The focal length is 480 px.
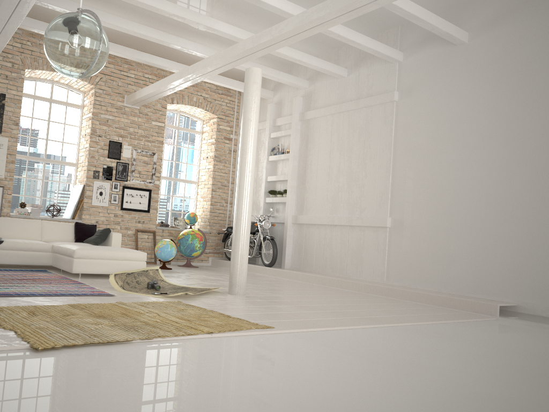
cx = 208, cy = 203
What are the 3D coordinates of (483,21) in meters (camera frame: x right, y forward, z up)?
(4.22, 7.34, 2.79)

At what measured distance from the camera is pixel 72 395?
7.41 ft

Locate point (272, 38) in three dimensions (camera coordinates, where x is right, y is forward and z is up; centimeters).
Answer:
(86, 649, 224)

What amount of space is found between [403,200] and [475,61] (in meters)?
2.41

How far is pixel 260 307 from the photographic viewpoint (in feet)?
17.9

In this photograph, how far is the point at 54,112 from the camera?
34.3 ft

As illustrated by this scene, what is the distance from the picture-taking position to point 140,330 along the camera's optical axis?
3.69 meters

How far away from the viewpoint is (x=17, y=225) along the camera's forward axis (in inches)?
318

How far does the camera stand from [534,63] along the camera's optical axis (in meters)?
6.68

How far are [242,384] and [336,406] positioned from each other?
20.2 inches

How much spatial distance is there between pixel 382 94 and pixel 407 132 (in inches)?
35.2

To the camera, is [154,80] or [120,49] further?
[154,80]

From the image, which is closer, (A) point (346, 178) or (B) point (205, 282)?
(B) point (205, 282)

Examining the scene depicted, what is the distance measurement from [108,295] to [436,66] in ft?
21.1

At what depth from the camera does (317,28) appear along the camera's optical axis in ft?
19.9

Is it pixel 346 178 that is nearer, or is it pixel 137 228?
pixel 346 178

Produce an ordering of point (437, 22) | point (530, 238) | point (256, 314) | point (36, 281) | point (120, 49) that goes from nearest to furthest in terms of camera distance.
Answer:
point (256, 314)
point (36, 281)
point (530, 238)
point (437, 22)
point (120, 49)

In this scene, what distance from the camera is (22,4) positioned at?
19.9 ft

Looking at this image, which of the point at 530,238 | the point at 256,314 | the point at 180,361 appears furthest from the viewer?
the point at 530,238

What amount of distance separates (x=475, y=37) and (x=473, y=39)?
0.15 ft

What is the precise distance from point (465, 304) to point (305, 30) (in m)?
4.28

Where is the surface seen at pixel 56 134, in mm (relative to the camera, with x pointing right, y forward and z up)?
(-3338, 10456, 1500)

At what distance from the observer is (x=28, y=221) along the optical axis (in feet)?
27.0
